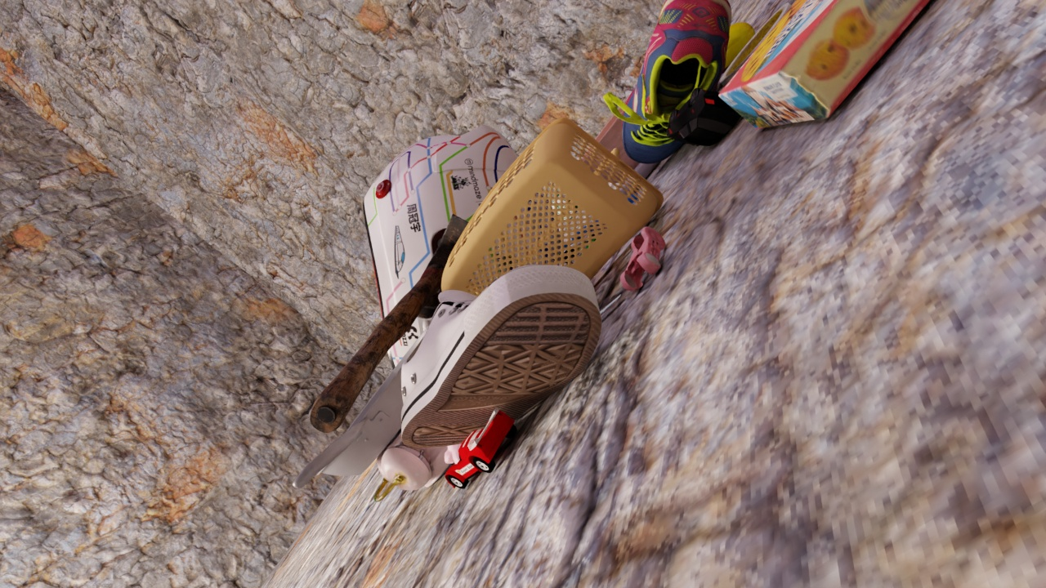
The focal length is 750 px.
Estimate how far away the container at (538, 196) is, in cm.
67.9
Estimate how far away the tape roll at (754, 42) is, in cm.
73.4
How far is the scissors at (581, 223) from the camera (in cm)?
87.7
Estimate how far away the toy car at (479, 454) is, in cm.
55.7
